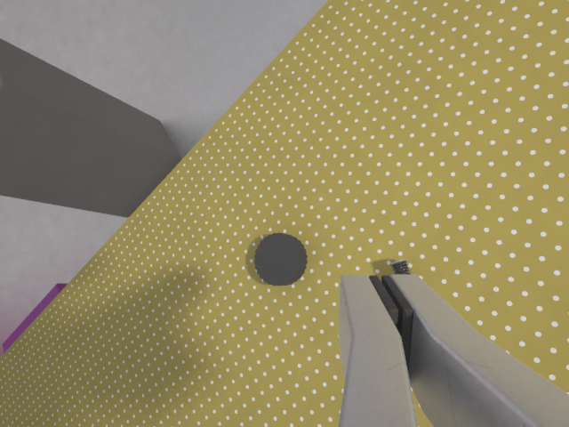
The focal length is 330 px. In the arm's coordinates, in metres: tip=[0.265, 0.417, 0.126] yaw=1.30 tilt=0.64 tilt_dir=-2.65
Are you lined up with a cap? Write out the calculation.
Cap: pixel (280, 259)
Going straight down, the gripper lands at: (427, 289)
Error right in the picture ≈ -0.103 m
Error up in the picture ≈ 0.022 m
Picture right, in the arm's axes = (cos(yaw), sin(yaw)) = (cos(1.30), sin(1.30)) = (0.267, 0.964)
Picture up, in the arm's axes = (-sin(yaw), cos(yaw)) = (-0.964, 0.267)
Move = error right × picture right + error up × picture up = -0.103 × (0.267, 0.964) + 0.022 × (-0.964, 0.267) = (-0.049, -0.093) m
Target = tip + move = (0.265, 0.417) + (-0.049, -0.093) = (0.216, 0.324) m
Distance to move = √((-0.049)² + (-0.093)²) = 0.105 m
Lined up (within 0.02 m)? 0.105 ≥ 0.02, so no
